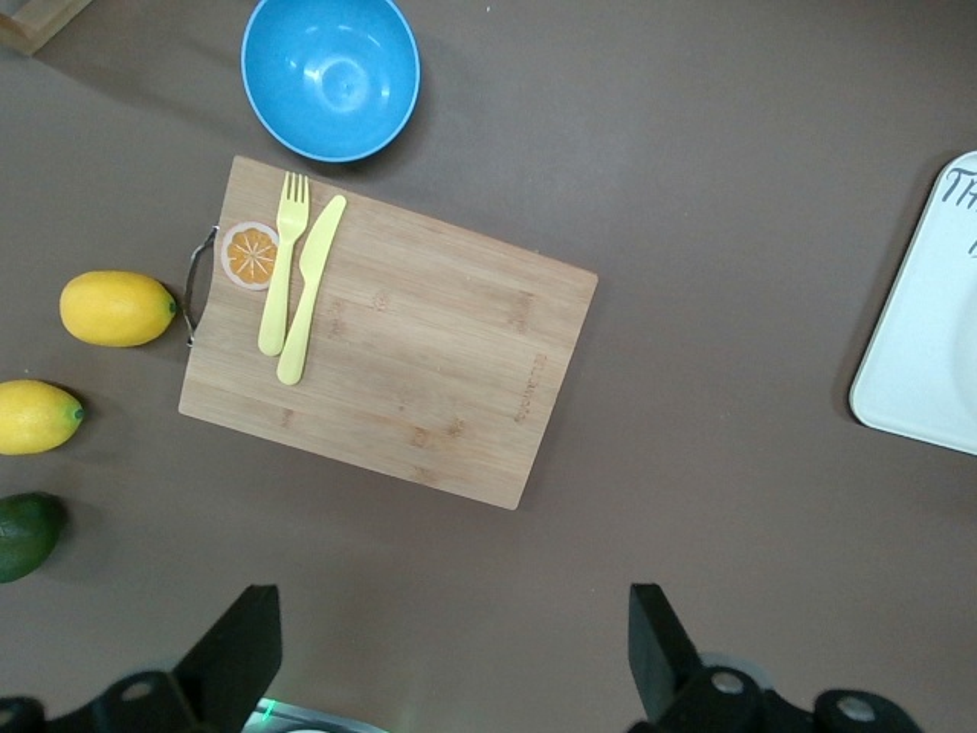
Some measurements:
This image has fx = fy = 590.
(1) The orange at (249, 248): how wide? (in meters) Number only.
Solution: 0.044
